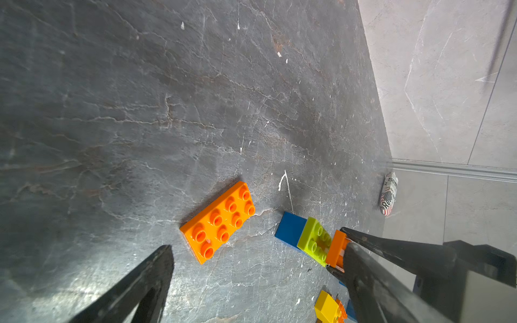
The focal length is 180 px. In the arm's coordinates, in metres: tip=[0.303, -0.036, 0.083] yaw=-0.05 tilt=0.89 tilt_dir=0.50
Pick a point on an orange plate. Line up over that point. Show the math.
Orange plate: pixel (209, 230)
Where the gripper would land: (200, 222)
Gap right in the picture ~ 0.007 m
Gap up in the picture ~ -0.009 m
Picture right, in the arm's axes = (cos(yaw), sin(yaw)) = (cos(-0.05), sin(-0.05)) = (0.999, -0.050)
Picture up, in the arm's axes = (-sin(yaw), cos(yaw)) = (0.050, 0.999)
Move = gap right * picture right + gap up * picture up = 0.007 * (0.999, -0.050) + (-0.009) * (0.050, 0.999) = (0.007, -0.009) m
Goal = tip + move = (0.303, -0.036) + (0.007, -0.009) = (0.310, -0.045) m
Length of the move = sqrt(0.007**2 + (-0.009)**2) = 0.011 m
Lined up to begin with (within 0.02 m)? 0.011 < 0.02, so yes
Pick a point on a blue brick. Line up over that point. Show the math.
Blue brick: pixel (291, 224)
Where the gripper would land: (200, 222)
Gap right in the picture ~ 0.112 m
Gap up in the picture ~ -0.034 m
Picture right, in the arm's axes = (cos(yaw), sin(yaw)) = (cos(-0.05), sin(-0.05)) = (0.999, -0.050)
Picture up, in the arm's axes = (-sin(yaw), cos(yaw)) = (0.050, 0.999)
Move = gap right * picture right + gap up * picture up = 0.112 * (0.999, -0.050) + (-0.034) * (0.050, 0.999) = (0.110, -0.040) m
Goal = tip + move = (0.303, -0.036) + (0.110, -0.040) = (0.413, -0.076) m
Length of the move = sqrt(0.110**2 + (-0.040)**2) = 0.117 m
Lined up to begin with (within 0.02 m)? 0.117 >= 0.02, so no
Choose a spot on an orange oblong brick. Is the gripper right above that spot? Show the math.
Orange oblong brick: pixel (340, 241)
Where the gripper would land: (200, 222)
Gap right in the picture ~ 0.112 m
Gap up in the picture ~ -0.034 m
Picture right, in the arm's axes = (cos(yaw), sin(yaw)) = (cos(-0.05), sin(-0.05)) = (0.999, -0.050)
Picture up, in the arm's axes = (-sin(yaw), cos(yaw)) = (0.050, 0.999)
Move = gap right * picture right + gap up * picture up = 0.112 * (0.999, -0.050) + (-0.034) * (0.050, 0.999) = (0.110, -0.040) m
Goal = tip + move = (0.303, -0.036) + (0.110, -0.040) = (0.413, -0.076) m
Length of the move = sqrt(0.110**2 + (-0.040)**2) = 0.117 m
Lined up (within 0.02 m)? 0.117 >= 0.02, so no
